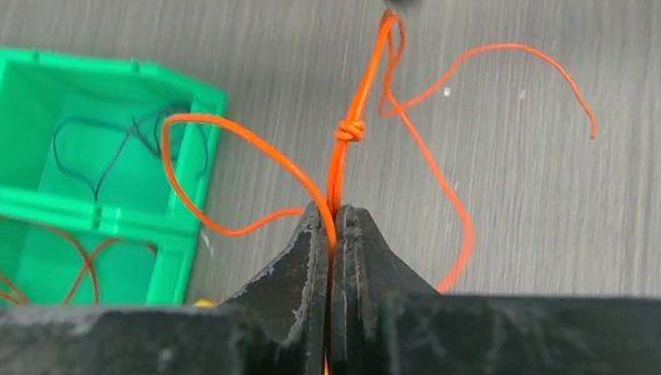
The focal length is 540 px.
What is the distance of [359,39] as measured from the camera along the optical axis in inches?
18.68

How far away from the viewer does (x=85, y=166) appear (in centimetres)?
49.8

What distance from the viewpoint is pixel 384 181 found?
1.486 ft

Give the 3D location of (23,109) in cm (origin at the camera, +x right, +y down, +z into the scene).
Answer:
(-26.3, -6.7, 46.5)

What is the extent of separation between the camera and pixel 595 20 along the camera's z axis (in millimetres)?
442

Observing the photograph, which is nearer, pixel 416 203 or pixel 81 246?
pixel 416 203

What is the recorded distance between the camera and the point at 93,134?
1.647 ft

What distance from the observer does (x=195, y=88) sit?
0.437 m

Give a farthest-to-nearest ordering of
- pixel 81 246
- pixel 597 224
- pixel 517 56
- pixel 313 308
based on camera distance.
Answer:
pixel 81 246 → pixel 517 56 → pixel 597 224 → pixel 313 308

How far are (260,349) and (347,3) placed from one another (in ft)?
1.565

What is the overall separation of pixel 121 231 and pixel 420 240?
0.230 m

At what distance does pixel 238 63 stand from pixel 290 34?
55mm

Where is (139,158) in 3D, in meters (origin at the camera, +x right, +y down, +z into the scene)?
(-0.172, -0.027, 0.491)

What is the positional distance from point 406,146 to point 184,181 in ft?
0.605

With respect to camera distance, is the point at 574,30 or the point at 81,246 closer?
the point at 574,30

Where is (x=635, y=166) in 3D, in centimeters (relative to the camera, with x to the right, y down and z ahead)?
(24.4, -1.6, 42.1)

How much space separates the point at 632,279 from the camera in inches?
16.16

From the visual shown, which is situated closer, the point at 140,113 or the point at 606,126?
the point at 606,126

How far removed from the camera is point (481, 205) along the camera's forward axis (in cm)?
43.7

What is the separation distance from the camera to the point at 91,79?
0.447m

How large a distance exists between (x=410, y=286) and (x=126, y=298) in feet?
1.421

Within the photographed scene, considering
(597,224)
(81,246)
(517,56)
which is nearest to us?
(597,224)

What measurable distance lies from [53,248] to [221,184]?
0.532 feet
